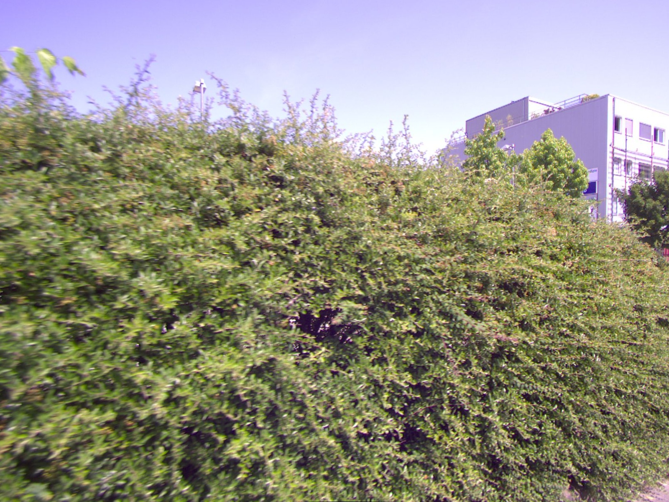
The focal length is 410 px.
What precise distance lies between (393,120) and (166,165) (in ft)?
104

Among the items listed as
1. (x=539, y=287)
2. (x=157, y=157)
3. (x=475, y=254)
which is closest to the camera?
(x=475, y=254)

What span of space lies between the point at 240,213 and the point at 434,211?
1.01 meters

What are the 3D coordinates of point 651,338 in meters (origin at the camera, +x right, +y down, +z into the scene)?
(2.15, 0.57, 2.71)

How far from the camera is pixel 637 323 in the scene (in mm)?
2717

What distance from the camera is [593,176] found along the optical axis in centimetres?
3397

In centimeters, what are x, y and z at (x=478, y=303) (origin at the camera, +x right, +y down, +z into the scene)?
(71, 24, 199)

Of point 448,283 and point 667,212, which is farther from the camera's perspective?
point 667,212

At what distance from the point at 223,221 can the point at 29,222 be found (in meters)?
0.73

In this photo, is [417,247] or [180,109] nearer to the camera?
[417,247]

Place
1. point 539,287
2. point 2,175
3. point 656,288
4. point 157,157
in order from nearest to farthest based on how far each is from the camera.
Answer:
point 2,175
point 539,287
point 656,288
point 157,157

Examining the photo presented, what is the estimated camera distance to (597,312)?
8.02 ft

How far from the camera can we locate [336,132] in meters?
2.42

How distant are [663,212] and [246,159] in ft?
97.5

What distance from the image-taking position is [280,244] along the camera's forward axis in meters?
1.61

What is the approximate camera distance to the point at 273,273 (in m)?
1.56

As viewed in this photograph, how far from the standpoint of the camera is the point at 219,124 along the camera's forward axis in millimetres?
2402

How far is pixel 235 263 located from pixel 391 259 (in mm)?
729

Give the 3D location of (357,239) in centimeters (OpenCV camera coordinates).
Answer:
(10, -5, 180)

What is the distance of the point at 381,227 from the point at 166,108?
1283 mm

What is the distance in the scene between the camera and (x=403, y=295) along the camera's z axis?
1786 millimetres

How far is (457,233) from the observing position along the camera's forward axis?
6.72ft

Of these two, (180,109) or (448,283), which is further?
(180,109)
